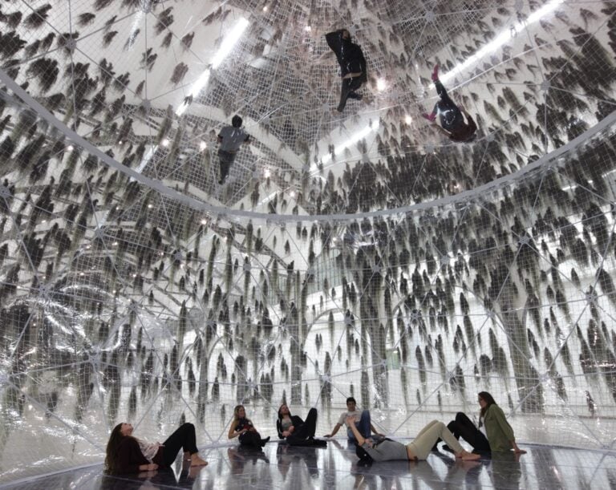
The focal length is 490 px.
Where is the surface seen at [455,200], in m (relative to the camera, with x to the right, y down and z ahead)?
(4.12, -1.25, 13.55)

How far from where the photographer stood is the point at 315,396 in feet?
45.0

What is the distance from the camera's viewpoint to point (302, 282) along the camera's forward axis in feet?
48.5

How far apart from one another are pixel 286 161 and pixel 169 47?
4616mm

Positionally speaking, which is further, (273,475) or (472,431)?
(472,431)

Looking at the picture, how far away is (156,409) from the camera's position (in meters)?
11.4

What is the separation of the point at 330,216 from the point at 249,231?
249cm

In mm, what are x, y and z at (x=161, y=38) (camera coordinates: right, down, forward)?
(-3337, -4699, 11094)

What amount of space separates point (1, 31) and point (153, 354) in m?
7.28

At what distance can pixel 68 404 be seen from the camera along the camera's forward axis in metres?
9.29

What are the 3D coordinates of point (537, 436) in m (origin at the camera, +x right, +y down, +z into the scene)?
(5.28, 4.40, 11.18)

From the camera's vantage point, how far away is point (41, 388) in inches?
349

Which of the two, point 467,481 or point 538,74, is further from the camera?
point 538,74

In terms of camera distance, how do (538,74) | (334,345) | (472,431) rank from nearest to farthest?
1. (472,431)
2. (538,74)
3. (334,345)

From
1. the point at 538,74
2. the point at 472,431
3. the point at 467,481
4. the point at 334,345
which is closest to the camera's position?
the point at 467,481

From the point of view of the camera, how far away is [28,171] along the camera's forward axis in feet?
30.7

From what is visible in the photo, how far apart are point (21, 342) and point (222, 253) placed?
614 centimetres

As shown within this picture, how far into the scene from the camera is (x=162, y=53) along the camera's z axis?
11312mm

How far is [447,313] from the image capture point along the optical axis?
44.5 feet

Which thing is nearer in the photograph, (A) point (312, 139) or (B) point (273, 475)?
(B) point (273, 475)

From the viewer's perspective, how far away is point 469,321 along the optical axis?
13.2 m

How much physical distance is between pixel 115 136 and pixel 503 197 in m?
9.89

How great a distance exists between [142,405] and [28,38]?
7.82 metres
